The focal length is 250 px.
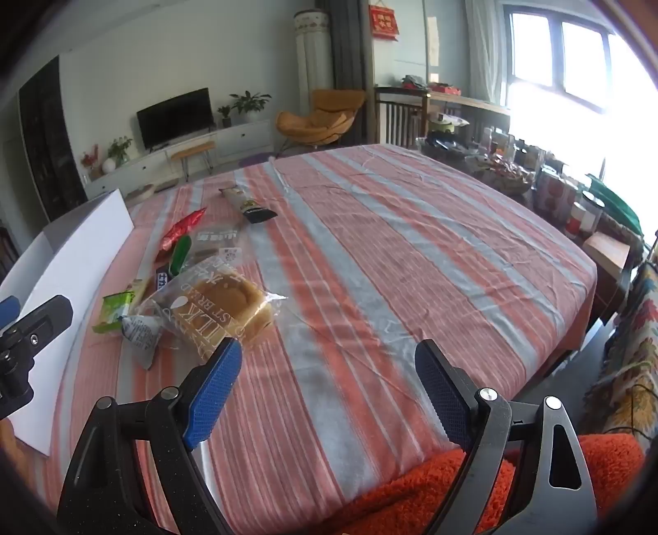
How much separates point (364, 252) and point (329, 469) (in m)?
0.24

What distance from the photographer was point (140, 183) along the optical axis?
2.15m

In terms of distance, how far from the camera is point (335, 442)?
0.15 meters

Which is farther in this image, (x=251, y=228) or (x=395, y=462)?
(x=251, y=228)

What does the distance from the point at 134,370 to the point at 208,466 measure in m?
0.13

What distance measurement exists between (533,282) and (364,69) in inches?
102.92

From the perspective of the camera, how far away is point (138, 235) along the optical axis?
15.80 inches

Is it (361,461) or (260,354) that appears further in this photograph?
(260,354)

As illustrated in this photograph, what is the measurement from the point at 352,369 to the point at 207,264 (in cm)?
16.4

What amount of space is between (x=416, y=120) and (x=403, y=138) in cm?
24.3

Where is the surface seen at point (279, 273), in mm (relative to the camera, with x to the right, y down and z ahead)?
(-54, 2, 289)

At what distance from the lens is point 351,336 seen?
21.9 cm

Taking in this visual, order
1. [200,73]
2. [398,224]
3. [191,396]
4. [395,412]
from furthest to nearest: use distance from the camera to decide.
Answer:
[200,73] > [398,224] > [395,412] > [191,396]

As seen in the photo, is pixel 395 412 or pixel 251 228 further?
pixel 251 228

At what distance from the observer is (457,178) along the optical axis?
501mm

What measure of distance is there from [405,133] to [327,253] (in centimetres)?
210.7

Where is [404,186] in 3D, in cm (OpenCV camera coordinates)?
(15.4, -16.8, 46.2)

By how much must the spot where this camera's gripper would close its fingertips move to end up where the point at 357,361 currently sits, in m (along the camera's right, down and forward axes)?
(0.026, 0.038, 0.070)

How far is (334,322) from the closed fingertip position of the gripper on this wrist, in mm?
103

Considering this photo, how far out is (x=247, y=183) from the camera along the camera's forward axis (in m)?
0.52

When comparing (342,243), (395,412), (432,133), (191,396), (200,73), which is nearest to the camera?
(191,396)

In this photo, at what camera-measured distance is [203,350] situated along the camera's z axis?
0.526 feet

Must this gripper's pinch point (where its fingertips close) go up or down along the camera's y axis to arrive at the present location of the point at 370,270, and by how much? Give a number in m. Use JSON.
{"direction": "up", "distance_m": 0.039}

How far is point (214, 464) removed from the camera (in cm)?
13.3

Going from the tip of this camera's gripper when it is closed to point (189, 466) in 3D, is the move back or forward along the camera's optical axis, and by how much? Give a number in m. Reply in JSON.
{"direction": "back", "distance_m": 0.089}

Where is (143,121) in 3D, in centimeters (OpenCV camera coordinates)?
(-201.8, -166.9, 188.1)

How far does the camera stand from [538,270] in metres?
0.26
